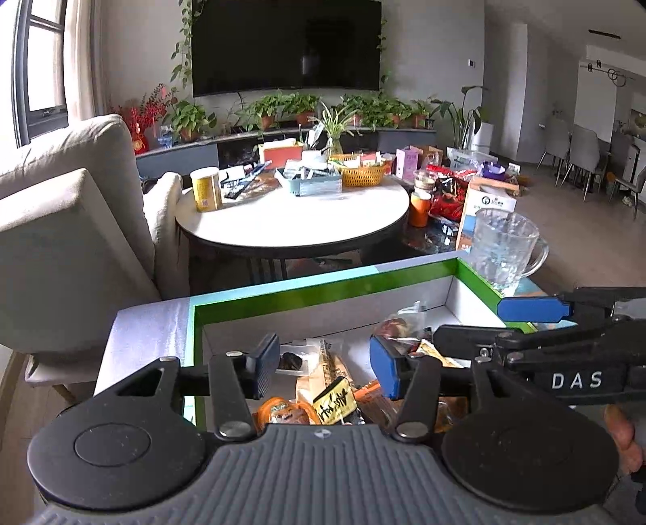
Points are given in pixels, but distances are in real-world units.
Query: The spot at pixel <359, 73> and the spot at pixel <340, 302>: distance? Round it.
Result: about 264 centimetres
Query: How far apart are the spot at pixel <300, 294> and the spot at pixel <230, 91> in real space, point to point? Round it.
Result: about 236 centimetres
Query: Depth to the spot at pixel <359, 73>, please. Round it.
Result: about 223 centimetres
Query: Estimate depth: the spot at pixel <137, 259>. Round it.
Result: about 53 centimetres
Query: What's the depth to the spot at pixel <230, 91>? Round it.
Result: about 201 centimetres
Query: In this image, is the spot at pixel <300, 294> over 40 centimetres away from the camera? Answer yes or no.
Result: no
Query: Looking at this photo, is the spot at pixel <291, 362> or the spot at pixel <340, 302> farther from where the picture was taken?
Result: the spot at pixel <340, 302>
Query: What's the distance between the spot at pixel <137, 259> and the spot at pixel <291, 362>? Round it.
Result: about 46 centimetres
